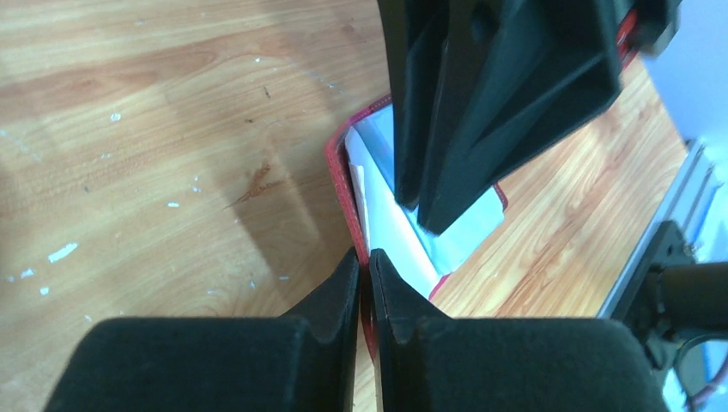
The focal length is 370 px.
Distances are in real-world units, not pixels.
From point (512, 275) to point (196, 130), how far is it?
204 mm

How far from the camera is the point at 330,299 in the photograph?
91mm

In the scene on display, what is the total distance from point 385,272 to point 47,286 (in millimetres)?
114

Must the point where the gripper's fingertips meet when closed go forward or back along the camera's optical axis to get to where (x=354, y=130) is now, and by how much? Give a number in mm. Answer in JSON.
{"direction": "forward", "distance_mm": 31}

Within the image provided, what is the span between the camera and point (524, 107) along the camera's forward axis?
0.370 feet

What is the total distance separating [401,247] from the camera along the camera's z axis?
18.0 cm

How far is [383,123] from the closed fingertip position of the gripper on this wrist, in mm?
73

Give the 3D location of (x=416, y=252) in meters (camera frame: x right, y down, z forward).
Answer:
(0.023, 0.022, 0.187)

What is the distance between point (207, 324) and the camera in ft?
0.112

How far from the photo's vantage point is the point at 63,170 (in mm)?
132

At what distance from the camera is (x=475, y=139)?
0.382 ft

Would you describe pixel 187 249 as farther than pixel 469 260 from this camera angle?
No

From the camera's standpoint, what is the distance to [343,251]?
18.3 centimetres

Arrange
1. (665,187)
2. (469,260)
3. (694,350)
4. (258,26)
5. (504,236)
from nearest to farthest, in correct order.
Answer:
(258,26) < (469,260) < (504,236) < (694,350) < (665,187)

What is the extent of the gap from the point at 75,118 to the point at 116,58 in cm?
3.0

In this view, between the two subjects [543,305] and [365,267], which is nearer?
[365,267]

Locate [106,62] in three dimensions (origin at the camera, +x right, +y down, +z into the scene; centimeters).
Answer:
(-10.6, -5.9, 14.7)

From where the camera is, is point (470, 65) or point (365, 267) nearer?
point (470, 65)

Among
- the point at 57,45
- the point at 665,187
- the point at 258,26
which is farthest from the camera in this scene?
the point at 665,187

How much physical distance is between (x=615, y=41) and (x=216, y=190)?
0.150 metres

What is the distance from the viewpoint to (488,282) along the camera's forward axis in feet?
0.755

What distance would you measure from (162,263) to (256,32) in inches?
4.73

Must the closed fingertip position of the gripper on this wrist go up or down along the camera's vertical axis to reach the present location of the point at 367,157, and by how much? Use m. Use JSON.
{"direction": "up", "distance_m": 0.043}

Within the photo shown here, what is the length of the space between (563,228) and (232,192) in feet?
0.806

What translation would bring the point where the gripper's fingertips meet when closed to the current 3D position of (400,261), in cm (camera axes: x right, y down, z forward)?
(1.5, 0.6, 3.0)

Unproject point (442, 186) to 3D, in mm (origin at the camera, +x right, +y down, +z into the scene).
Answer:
(24, -8, 123)

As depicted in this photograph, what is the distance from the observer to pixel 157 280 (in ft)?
0.458
